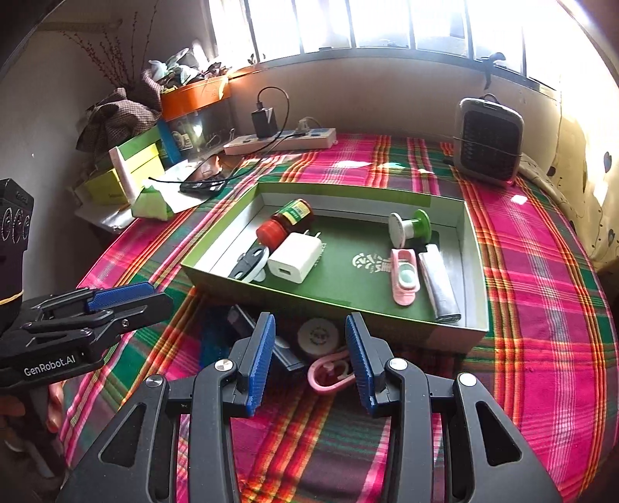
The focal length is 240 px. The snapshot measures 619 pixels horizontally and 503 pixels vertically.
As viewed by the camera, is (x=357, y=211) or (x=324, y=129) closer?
(x=357, y=211)

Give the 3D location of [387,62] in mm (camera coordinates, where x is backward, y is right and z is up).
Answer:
(-375, 179, 445)

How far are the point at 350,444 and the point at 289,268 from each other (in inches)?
5.44

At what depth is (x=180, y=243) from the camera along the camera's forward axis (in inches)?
10.91

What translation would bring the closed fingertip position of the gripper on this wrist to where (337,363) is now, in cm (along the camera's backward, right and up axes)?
(-0.6, 1.7, -2.7)

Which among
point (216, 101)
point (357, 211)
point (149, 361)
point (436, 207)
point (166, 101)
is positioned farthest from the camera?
point (216, 101)

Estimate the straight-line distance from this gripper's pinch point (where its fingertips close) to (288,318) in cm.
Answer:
4.9

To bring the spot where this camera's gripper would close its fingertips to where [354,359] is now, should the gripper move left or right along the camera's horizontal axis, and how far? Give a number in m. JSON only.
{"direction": "right", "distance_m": 0.019}

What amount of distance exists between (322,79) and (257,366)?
2.037 feet

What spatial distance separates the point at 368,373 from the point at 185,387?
0.216 ft

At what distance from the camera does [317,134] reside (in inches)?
17.30

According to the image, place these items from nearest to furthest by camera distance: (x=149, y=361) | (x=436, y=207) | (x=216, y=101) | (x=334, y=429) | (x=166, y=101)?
(x=334, y=429) < (x=149, y=361) < (x=436, y=207) < (x=166, y=101) < (x=216, y=101)

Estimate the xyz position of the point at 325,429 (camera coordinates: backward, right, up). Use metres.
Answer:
(-0.118, 0.011, -0.103)

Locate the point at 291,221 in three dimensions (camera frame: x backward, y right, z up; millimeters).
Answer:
(-223, -16, 36)

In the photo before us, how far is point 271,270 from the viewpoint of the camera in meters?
0.207

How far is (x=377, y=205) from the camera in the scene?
0.792 ft

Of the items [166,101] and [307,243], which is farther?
[166,101]

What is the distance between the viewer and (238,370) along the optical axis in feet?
0.250

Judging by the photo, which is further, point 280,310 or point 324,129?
point 324,129

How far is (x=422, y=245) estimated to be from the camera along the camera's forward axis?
0.199m

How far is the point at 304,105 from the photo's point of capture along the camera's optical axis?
52.8cm

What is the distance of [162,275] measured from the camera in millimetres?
238

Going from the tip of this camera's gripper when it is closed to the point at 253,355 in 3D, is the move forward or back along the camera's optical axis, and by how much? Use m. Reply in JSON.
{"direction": "back", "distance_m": 0.045}

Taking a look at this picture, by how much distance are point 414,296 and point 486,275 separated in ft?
0.279

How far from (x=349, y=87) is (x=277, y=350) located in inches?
22.73

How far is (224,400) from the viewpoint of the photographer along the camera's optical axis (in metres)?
0.065

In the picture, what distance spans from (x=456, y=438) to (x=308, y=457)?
0.097 metres
